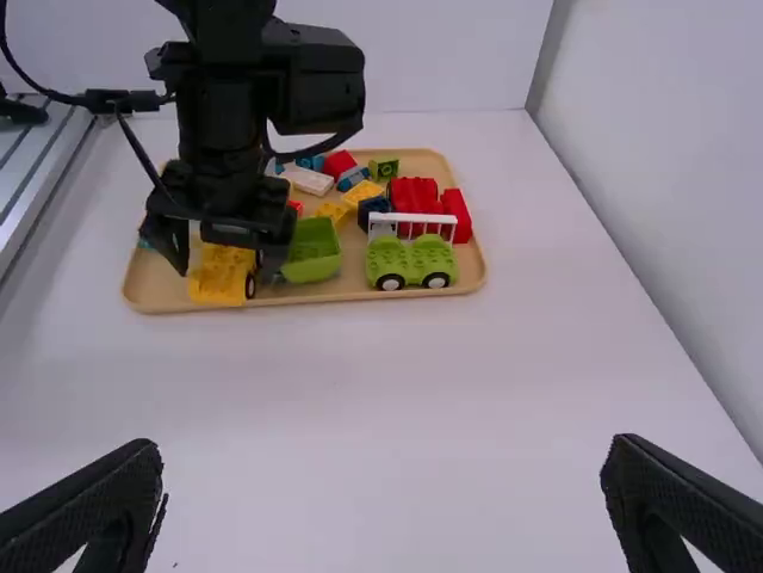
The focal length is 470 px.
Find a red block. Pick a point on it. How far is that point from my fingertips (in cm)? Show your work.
Where the fingertips would meet: pixel (386, 463), depth ≈ 9.5 cm
Red block: pixel (454, 203), depth ≈ 54.4 cm
Ahead = object depth - fingertip depth = 54.4 - 9.5 = 44.9 cm
Right of the fingertips ≈ 8.3 cm
Down from the fingertips ≈ -13.8 cm
Straight-line distance = sqrt(ahead^2 + right^2 + down^2) = sqrt(44.9^2 + 8.3^2 + (-13.8)^2) = 47.7 cm
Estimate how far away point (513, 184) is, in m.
0.64
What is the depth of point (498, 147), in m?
0.70
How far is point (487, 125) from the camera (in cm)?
74.0
